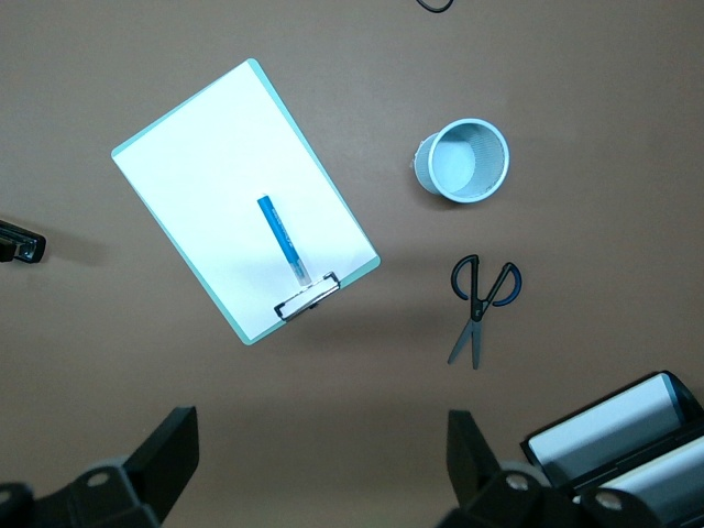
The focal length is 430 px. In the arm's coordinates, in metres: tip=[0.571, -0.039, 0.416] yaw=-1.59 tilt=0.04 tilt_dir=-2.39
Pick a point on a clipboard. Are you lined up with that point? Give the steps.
Clipboard: pixel (245, 197)
Going straight down, the gripper lands at: (335, 266)
Error right in the picture ≈ -0.115 m
Error up in the picture ≈ 0.093 m
Picture right, in the arm's axes = (cos(yaw), sin(yaw)) = (cos(-1.59), sin(-1.59)) = (-0.019, -1.000)
Picture up, in the arm's axes = (-sin(yaw), cos(yaw)) = (1.000, -0.019)
Move = error right × picture right + error up × picture up = -0.115 × (-0.019, -1.000) + 0.093 × (1.000, -0.019) = (0.095, 0.113) m
Goal = tip + move = (0.571, -0.039) + (0.095, 0.113) = (0.666, 0.074) m
Distance to move = √(0.095² + 0.113²) = 0.148 m
Lined up (within 0.02 m)? 0.148 ≥ 0.02, so no
